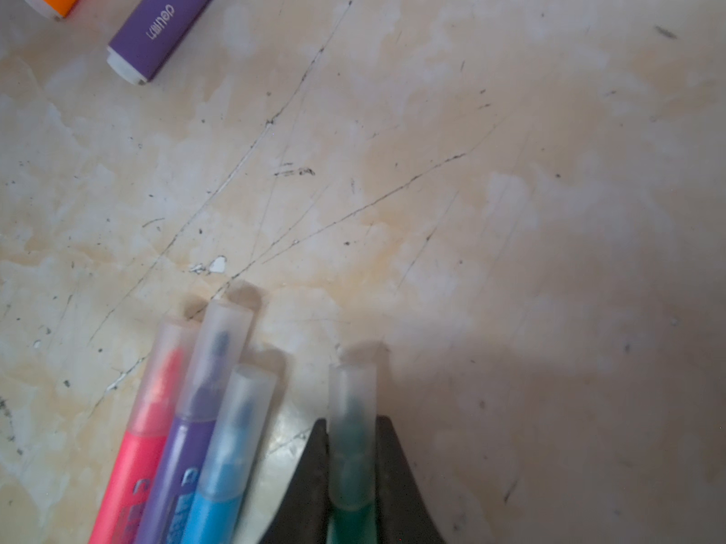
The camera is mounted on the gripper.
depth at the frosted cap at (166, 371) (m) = 0.105
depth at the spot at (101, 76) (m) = 0.137
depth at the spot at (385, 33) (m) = 0.118
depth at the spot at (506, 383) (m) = 0.098
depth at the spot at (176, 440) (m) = 0.099
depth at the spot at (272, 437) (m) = 0.107
